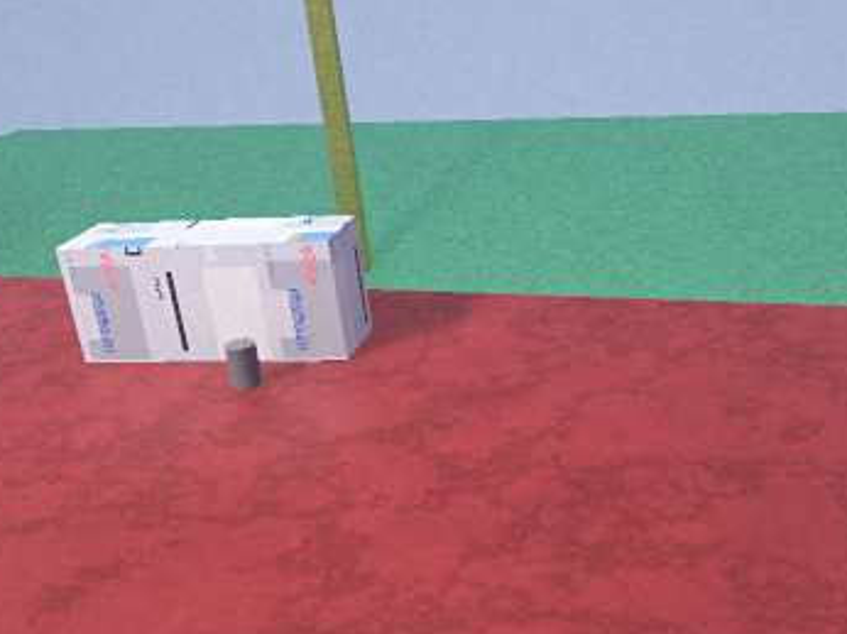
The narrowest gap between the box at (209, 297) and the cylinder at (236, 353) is 2.7 cm.
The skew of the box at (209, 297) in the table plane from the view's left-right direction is 15°.
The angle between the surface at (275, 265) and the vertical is 0°.
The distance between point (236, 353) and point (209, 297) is 6.4 cm.
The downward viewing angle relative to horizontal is 20°.
